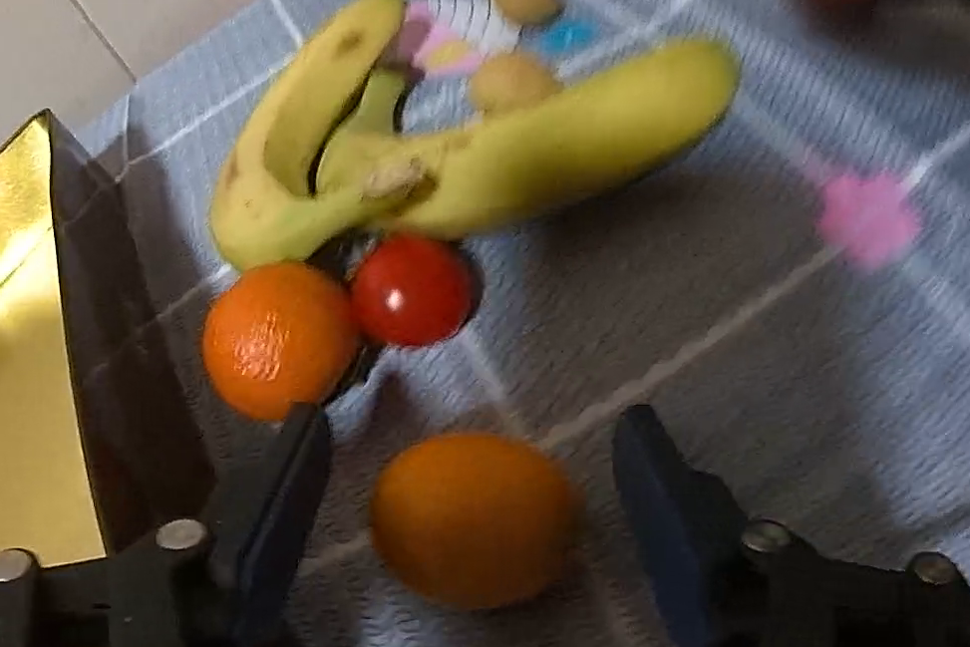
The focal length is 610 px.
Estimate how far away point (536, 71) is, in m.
0.177
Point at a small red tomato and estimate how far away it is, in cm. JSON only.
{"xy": [411, 283], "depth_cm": 14.6}
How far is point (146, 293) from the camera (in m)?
0.208
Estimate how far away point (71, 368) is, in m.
0.119
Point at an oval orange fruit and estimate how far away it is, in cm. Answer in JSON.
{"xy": [283, 338], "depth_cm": 13.5}
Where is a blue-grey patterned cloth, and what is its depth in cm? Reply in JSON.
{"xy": [959, 392], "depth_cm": 10.6}
